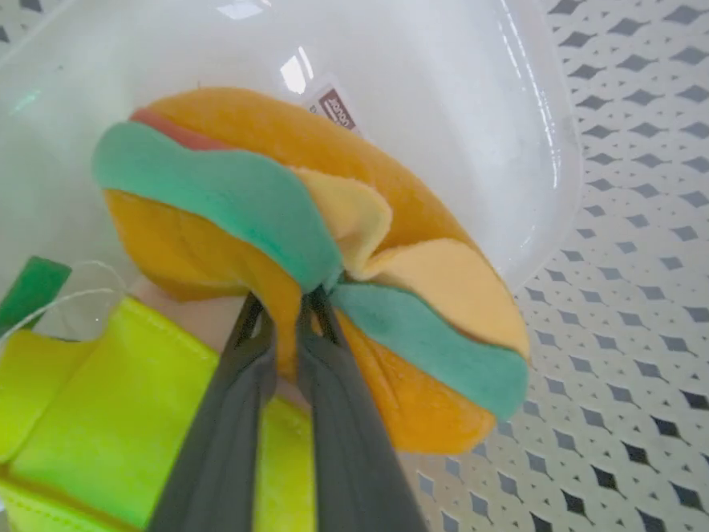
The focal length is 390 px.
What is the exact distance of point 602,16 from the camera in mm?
133

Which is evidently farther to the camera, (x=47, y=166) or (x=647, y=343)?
(x=647, y=343)

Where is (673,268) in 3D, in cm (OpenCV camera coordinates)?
(11.2, 0.1, 15.2)

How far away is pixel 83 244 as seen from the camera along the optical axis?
0.136 metres

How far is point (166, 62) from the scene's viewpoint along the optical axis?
125 millimetres

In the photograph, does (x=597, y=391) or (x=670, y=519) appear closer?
(x=670, y=519)

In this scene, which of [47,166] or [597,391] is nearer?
[47,166]

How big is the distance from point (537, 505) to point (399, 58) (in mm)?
164

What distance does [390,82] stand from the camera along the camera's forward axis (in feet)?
0.490

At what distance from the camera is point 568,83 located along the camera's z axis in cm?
15.4

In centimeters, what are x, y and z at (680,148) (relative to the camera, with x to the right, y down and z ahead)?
(10.6, -3.8, 14.0)

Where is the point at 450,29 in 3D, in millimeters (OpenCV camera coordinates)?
(35, -88, 149)

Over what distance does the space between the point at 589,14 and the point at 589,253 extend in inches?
3.50

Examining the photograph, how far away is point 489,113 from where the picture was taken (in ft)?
0.541

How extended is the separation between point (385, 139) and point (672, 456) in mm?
141

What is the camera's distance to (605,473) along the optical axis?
13.7 centimetres

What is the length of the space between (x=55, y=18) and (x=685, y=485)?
9.31 inches

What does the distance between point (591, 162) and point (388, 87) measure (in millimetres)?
86

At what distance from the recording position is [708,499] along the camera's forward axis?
4.75 inches

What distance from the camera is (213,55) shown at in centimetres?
12.8

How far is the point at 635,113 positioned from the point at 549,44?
1.50 inches
